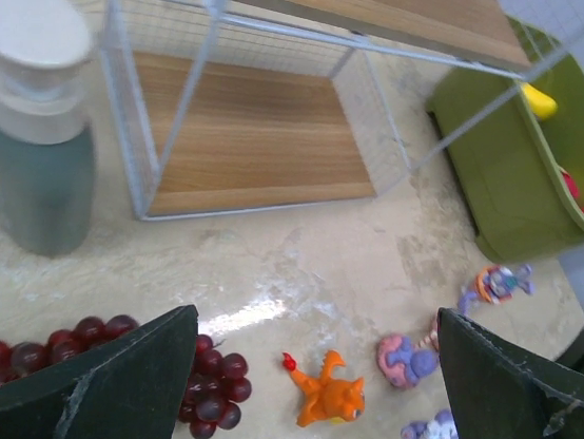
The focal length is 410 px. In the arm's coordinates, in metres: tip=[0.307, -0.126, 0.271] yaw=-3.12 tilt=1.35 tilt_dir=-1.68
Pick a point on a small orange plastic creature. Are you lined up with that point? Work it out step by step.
Small orange plastic creature: pixel (332, 398)
Going straight down, the gripper lands at: (171, 394)
Gap right in the image ≈ 0.133 m
Gap up in the image ≈ 0.000 m
Image right, in the arm's axes = (cos(yaw), sin(yaw)) = (cos(-3.12), sin(-3.12)) = (-1.000, -0.022)
Image up, in the arm's axes = (-sin(yaw), cos(yaw)) = (0.022, -1.000)
Move = gap right × image right + gap up × image up = 0.133 × (-1.000, -0.022) + 0.000 × (0.022, -1.000) = (-0.133, -0.003) m
Goal = tip + move = (0.307, -0.126) + (-0.133, -0.003) = (0.174, -0.129) m
Length of the move = √((-0.133)² + (-0.003)²) = 0.133 m
Lined up (within 0.02 m)? 0.133 ≥ 0.02, so no
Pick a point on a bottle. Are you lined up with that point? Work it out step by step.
Bottle: pixel (43, 147)
Going straight down, the gripper lands at: (171, 394)
Gap right in the image ≈ -0.119 m
Gap up in the image ≈ 0.111 m
Image right, in the arm's axes = (cos(yaw), sin(yaw)) = (cos(-3.12), sin(-3.12)) = (-1.000, -0.022)
Image up, in the arm's axes = (-sin(yaw), cos(yaw)) = (0.022, -1.000)
Move = gap right × image right + gap up × image up = -0.119 × (-1.000, -0.022) + 0.111 × (0.022, -1.000) = (0.121, -0.108) m
Goal = tip + move = (0.307, -0.126) + (0.121, -0.108) = (0.428, -0.234) m
Length of the move = √(0.121² + (-0.108)²) = 0.162 m
Lined up (within 0.02 m)? 0.162 ≥ 0.02, so no
